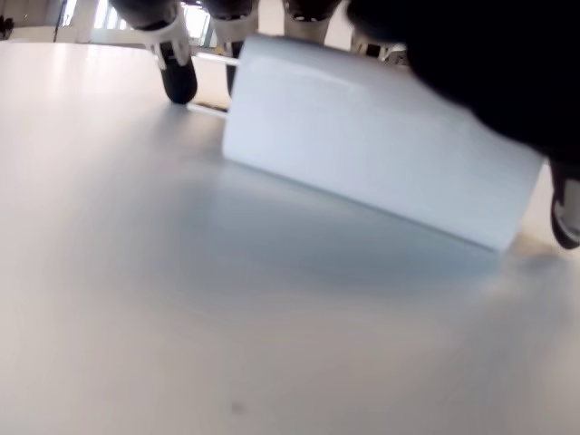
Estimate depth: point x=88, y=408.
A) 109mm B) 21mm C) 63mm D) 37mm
D) 37mm
